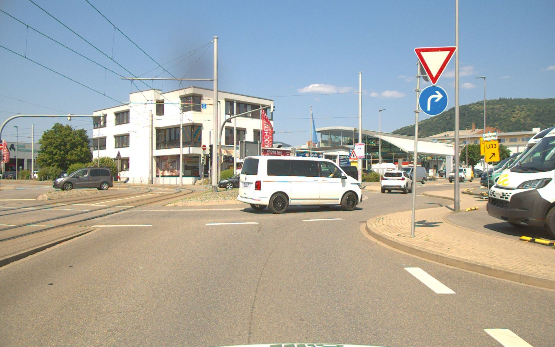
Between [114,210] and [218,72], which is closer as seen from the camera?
[114,210]

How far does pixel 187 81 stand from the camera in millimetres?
31056

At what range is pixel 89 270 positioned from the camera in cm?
722

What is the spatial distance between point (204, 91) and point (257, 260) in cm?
5270

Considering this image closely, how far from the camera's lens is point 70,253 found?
867 centimetres

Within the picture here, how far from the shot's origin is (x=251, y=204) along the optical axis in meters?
16.0

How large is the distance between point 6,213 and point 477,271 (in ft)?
53.6

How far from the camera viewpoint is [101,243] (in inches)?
390

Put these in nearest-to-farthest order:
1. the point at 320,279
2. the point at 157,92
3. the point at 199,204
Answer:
the point at 320,279 < the point at 199,204 < the point at 157,92

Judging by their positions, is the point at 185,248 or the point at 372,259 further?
the point at 185,248

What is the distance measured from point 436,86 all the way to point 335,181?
8037 mm

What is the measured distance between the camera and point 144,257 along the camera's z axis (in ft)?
27.4

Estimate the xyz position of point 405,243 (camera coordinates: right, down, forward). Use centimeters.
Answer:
(242, 136, 917)

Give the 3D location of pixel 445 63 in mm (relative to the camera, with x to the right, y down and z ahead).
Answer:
(3337, -2085, 9560)

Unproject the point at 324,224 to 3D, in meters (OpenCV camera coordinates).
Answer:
(1.22, 1.46, 13.34)

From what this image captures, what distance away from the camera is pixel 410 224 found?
12.1m

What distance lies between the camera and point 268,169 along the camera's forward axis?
53.2 feet

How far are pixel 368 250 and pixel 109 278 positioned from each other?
4772 millimetres

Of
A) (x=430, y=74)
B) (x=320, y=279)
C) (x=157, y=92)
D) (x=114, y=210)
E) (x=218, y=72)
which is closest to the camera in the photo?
(x=320, y=279)

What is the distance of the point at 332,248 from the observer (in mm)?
9242

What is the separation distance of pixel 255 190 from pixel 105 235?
6.11 metres

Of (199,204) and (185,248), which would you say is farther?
(199,204)

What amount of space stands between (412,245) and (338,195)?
8423 mm
